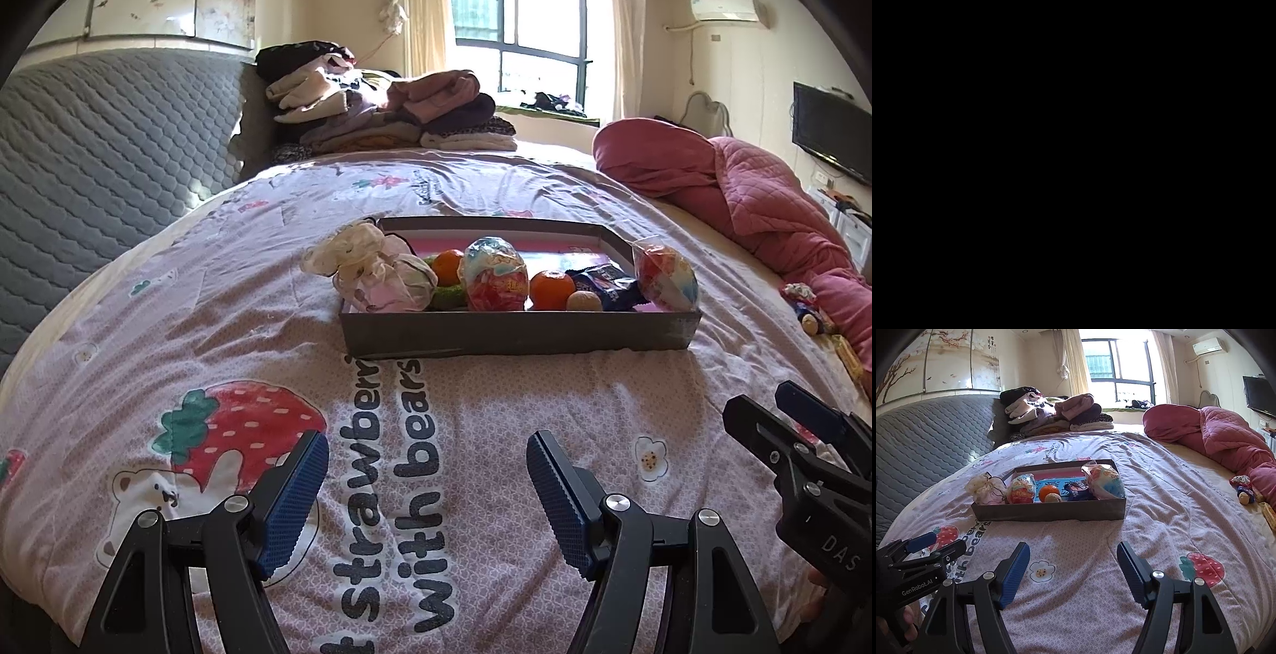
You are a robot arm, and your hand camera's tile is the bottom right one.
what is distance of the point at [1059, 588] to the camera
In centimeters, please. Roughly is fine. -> Maybe 15 cm.
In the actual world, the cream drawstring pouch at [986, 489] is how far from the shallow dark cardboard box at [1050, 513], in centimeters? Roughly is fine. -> Approximately 16 cm.
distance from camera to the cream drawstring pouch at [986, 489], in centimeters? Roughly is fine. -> It's about 28 cm away.
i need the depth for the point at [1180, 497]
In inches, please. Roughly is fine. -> I'd estimate 10 in.
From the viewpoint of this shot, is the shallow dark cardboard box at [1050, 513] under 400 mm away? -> Yes.
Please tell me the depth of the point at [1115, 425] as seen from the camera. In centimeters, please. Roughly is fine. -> Approximately 134 cm.
